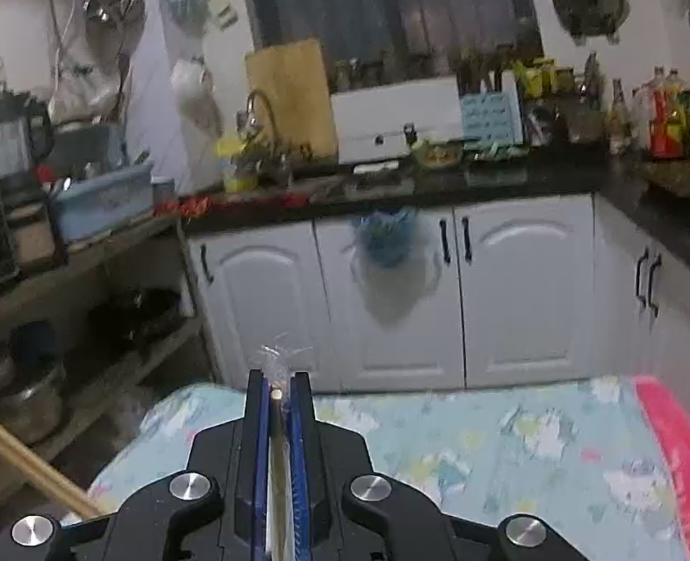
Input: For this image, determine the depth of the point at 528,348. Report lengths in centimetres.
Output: Its depth is about 147.2 centimetres.
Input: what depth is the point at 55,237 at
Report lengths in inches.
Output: Maybe 40.6 inches.
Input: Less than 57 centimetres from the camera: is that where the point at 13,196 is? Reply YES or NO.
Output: NO
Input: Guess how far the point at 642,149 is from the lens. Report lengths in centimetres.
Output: Maybe 146.7 centimetres.
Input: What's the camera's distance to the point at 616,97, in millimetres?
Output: The camera is 1533 millimetres from the point at 616,97.
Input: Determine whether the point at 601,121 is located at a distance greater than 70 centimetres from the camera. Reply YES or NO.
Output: YES
